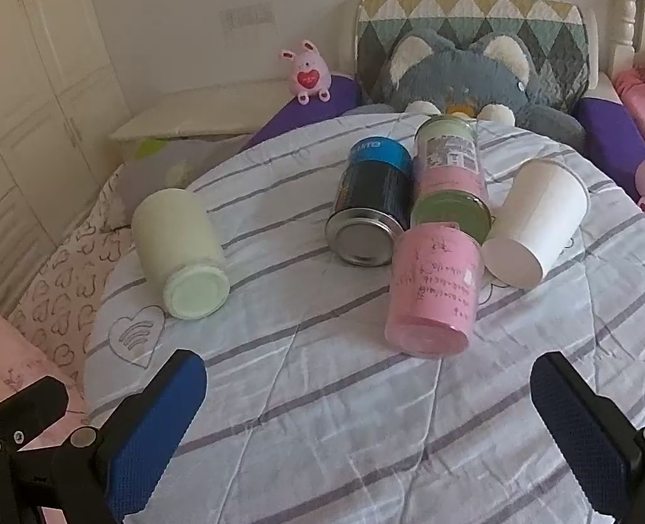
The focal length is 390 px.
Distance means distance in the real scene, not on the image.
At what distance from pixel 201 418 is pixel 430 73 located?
2.942ft

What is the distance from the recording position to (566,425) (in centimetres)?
7.7

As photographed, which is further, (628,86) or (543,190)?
(628,86)

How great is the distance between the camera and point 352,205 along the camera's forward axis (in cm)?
29.4

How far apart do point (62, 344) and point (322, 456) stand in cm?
105.3

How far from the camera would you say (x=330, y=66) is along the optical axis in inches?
43.78

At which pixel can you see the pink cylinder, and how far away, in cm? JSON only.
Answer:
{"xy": [434, 292], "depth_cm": 22.3}

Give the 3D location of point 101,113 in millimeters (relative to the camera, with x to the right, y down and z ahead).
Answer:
(-1200, -762, 1721)

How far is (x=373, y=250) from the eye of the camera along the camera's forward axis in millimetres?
307

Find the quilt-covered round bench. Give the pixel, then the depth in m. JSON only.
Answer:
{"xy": [374, 444], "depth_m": 0.217}

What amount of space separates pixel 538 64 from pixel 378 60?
1.471 ft

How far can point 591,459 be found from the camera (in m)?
0.063

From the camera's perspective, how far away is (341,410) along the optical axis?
9.39 inches

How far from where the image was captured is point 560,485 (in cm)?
16.3

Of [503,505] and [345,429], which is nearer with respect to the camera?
[503,505]

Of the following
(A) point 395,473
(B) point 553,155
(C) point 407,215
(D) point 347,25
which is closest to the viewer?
(A) point 395,473

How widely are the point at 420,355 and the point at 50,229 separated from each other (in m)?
1.968

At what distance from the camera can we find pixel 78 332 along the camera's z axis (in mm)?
954

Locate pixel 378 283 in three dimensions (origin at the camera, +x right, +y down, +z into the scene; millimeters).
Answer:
(44, 17, 308)
